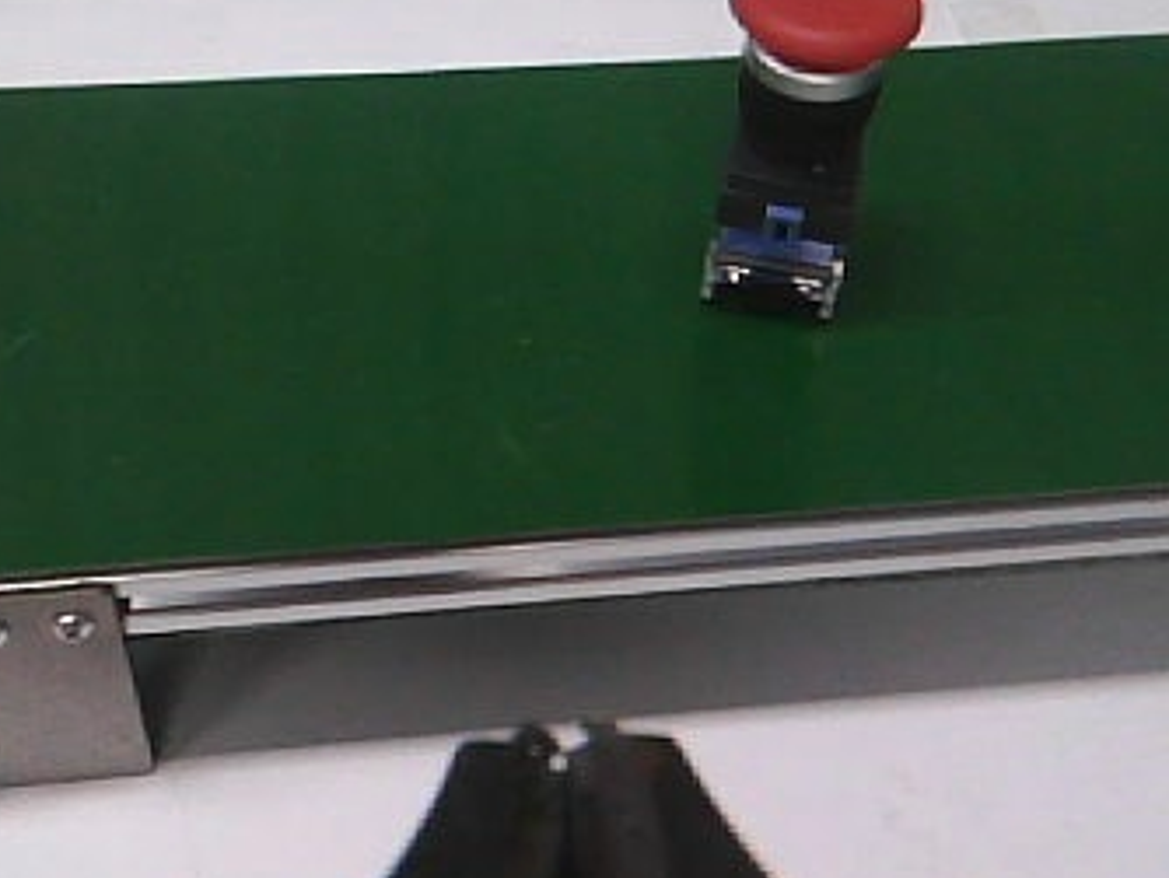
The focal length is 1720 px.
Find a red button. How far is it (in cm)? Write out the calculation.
Pixel: (827, 8)
Endpoints: (733, 5), (922, 5)
Size in the image = 922 − 733 = 189 px
Physical size ≈ 3.7 cm
Distance from the camera = focal length × physical size ÷ size in the image = 1720 × 3.7 ÷ 189 = 33.7 cm
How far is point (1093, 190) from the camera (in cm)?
41.8
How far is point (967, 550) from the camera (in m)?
0.359
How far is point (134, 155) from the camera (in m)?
0.409
